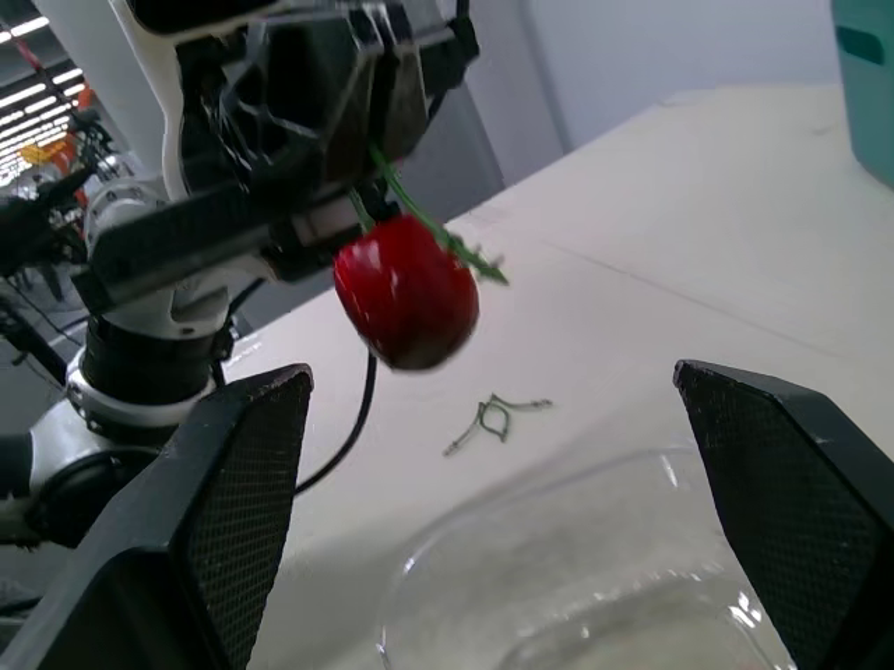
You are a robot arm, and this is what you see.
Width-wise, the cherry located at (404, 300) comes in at 2.4 cm.
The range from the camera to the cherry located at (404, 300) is 10.4 cm.
